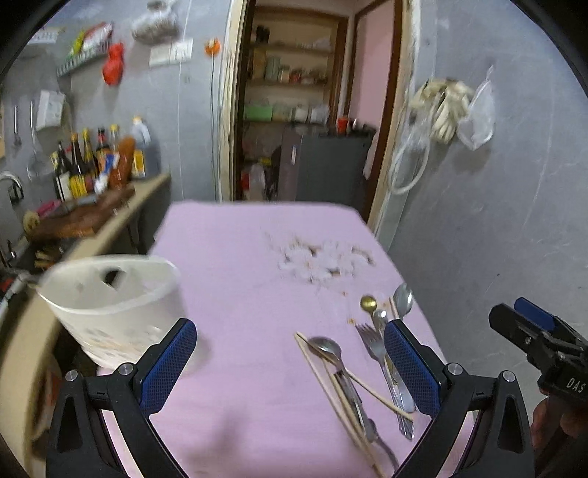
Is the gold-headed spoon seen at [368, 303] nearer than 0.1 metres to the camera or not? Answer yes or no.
no
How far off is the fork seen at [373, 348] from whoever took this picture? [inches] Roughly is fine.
about 11 inches
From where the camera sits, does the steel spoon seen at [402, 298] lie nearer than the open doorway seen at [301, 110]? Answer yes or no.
yes
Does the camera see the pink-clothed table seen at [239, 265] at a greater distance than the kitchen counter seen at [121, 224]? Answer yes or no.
no
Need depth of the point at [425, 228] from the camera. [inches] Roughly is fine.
about 33 inches
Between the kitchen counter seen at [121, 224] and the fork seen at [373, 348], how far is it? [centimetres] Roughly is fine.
about 61 centimetres
